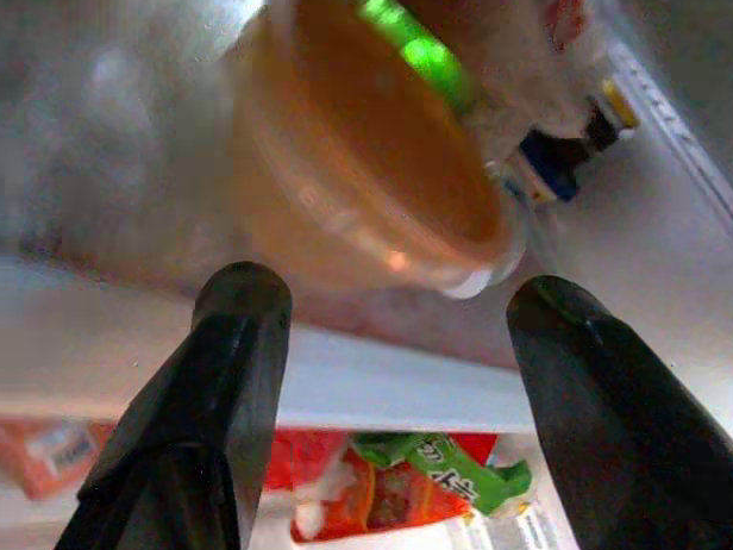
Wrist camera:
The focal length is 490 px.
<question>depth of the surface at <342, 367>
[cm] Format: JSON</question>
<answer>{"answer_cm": 15.4}</answer>
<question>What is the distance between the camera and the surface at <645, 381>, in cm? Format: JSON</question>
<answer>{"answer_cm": 6.5}</answer>
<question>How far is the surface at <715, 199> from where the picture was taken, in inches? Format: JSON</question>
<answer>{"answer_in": 16.8}</answer>
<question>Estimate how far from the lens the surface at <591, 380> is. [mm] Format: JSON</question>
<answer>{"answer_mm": 69}</answer>
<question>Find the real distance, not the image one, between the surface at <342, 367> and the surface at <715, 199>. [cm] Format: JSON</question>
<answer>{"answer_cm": 43.3}</answer>
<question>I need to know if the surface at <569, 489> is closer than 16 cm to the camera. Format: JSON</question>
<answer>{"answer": true}</answer>
